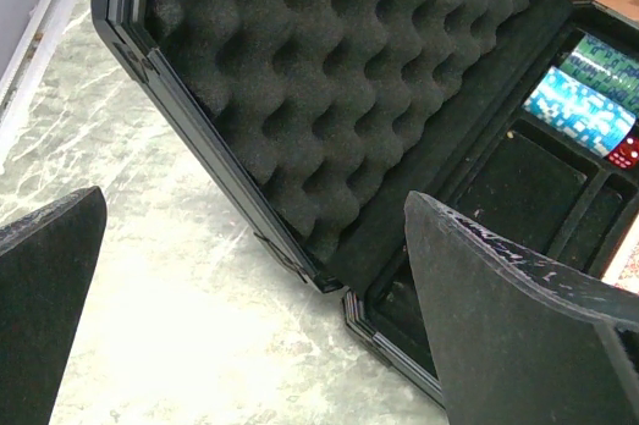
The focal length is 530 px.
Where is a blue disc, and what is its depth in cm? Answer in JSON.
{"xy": [566, 103], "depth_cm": 38.2}
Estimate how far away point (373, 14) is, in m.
0.30
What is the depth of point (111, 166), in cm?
40.7
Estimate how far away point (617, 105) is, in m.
0.38
